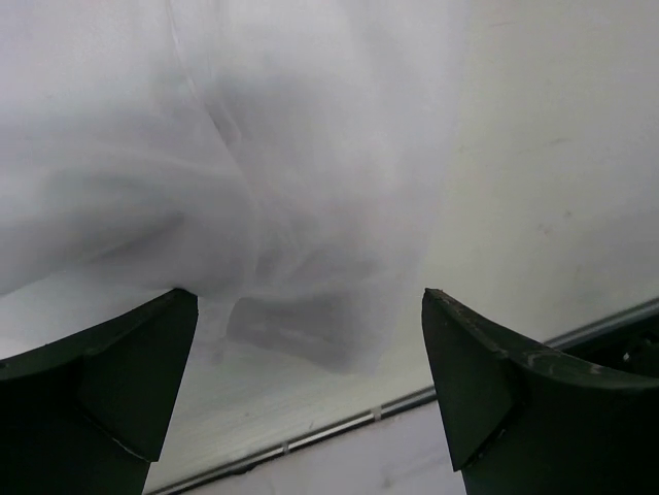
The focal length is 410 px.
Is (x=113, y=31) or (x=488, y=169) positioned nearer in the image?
(x=113, y=31)

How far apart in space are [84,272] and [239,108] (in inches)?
3.72

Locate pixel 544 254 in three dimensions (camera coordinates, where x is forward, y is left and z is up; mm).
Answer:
(257, -142, -2)

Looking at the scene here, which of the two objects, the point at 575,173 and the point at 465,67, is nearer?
the point at 465,67

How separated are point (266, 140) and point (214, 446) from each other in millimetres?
183

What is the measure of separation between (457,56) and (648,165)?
0.163 m

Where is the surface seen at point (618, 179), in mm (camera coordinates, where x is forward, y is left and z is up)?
(247, -183, 44)

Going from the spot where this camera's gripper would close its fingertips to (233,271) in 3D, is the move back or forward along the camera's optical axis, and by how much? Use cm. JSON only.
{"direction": "forward", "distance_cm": 4.3}

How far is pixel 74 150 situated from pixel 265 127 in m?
0.072

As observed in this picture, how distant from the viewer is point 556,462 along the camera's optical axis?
66mm

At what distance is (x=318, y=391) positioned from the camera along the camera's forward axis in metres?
0.248

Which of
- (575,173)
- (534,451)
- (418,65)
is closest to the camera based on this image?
(534,451)

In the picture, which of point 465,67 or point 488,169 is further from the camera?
point 488,169

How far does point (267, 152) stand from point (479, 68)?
0.345 feet

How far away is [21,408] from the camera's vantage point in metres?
0.065

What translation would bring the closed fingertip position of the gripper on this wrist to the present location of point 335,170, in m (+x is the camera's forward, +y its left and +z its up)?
(0.035, -0.011, 0.054)

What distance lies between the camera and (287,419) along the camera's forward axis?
9.89 inches

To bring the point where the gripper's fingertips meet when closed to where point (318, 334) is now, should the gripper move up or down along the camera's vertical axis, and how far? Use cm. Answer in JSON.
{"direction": "down", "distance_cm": 3.0}

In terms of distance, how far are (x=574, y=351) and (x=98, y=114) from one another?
0.344m

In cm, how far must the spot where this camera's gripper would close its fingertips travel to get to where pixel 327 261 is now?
5.9

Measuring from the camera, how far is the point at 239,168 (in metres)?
0.171

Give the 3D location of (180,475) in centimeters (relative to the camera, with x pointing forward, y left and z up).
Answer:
(24.4, 8.6, -13.7)

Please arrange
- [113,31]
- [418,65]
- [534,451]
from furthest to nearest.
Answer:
[418,65], [113,31], [534,451]

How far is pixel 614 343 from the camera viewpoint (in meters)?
0.321

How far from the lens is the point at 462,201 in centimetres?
21.7

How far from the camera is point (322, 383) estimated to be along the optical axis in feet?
0.807

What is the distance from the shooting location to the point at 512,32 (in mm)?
181
